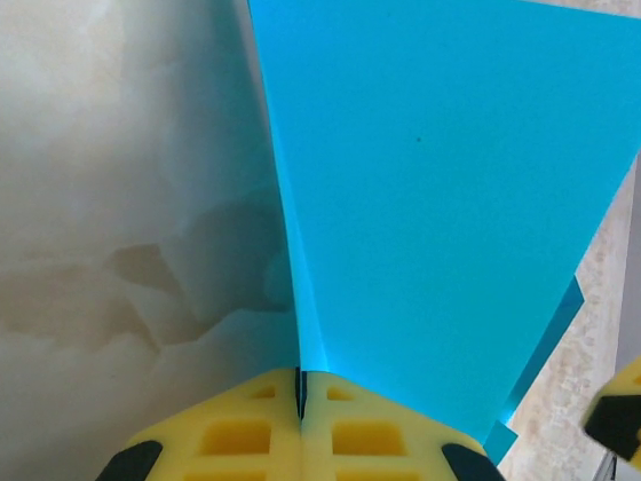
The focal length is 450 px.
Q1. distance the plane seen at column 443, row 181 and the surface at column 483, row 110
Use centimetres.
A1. 1.5 cm

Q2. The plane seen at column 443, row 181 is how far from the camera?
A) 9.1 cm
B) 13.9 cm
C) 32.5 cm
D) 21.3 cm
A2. A) 9.1 cm

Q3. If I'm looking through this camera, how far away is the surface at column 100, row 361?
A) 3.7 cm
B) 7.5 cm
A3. B) 7.5 cm

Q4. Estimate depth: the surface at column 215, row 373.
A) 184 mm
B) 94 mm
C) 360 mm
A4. B) 94 mm

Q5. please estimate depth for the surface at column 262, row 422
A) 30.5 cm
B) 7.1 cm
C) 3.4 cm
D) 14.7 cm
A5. B) 7.1 cm

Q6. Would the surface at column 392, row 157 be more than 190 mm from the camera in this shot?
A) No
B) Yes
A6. A) No

